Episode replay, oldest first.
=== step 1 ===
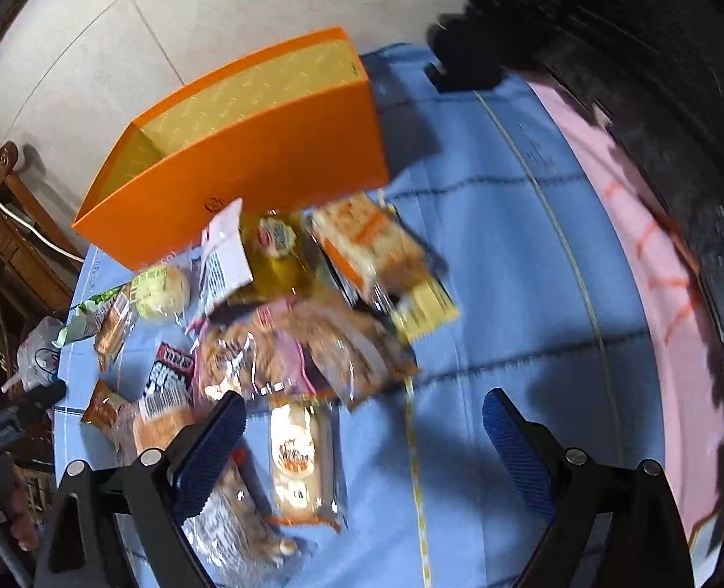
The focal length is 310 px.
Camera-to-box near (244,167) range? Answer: Around 22.8 cm.
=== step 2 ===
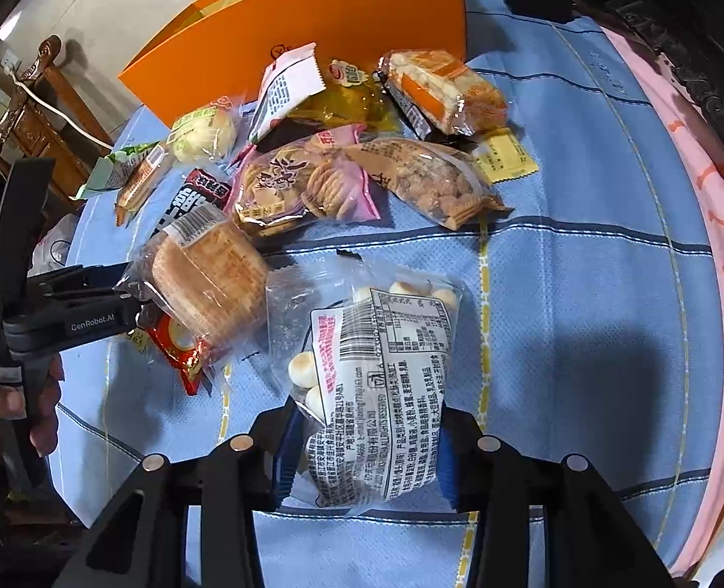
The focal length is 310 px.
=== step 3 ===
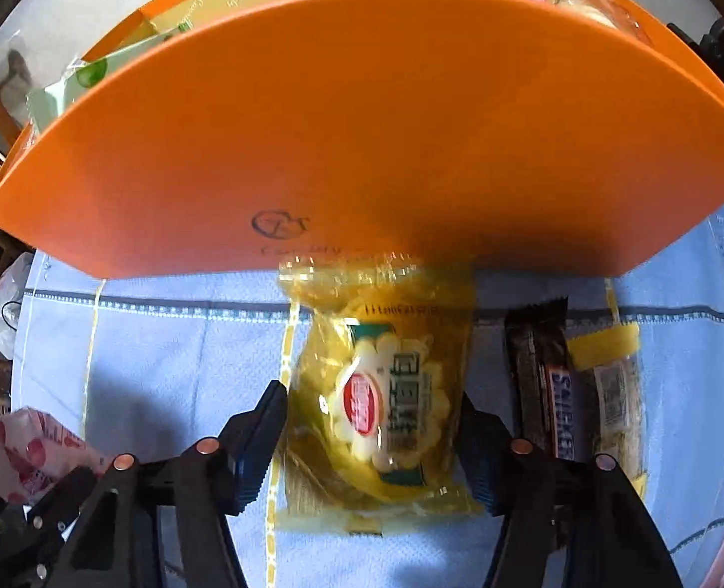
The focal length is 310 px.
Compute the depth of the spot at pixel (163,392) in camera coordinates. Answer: Around 12.9 cm.
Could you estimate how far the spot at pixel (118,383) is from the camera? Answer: Around 13.3 cm.
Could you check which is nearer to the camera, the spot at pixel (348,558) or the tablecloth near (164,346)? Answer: The spot at pixel (348,558).
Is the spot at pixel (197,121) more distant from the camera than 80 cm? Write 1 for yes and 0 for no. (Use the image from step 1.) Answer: 0
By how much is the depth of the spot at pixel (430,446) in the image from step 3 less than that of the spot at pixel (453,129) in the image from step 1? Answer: 21.8 cm.
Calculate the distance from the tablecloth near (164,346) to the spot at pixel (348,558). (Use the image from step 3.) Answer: Around 13.7 cm.
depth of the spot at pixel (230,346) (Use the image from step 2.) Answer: Around 14.9 cm.
